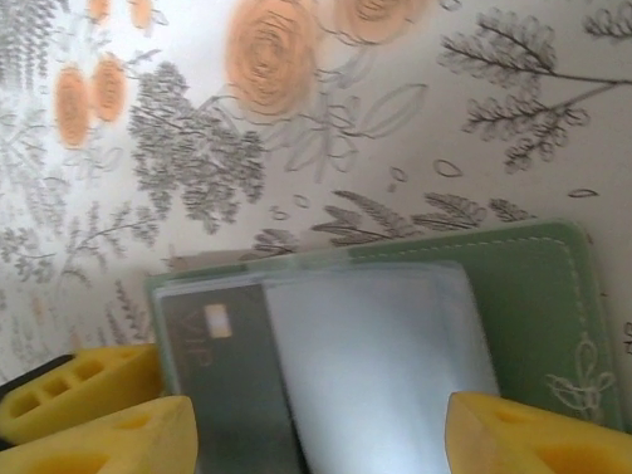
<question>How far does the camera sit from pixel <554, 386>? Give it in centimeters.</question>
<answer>About 10.3 centimeters from the camera.</answer>
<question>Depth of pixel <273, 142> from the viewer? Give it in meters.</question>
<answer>Somewhere near 0.151 meters.</answer>
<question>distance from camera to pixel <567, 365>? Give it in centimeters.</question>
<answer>10.1 centimeters, roughly.</answer>
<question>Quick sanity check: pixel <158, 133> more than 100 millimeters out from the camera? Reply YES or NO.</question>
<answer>YES</answer>
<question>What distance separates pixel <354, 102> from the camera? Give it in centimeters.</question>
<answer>Roughly 12.9 centimeters from the viewpoint.</answer>
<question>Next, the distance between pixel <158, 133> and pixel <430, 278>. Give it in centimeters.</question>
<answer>Straight line: 13.0 centimeters.</answer>
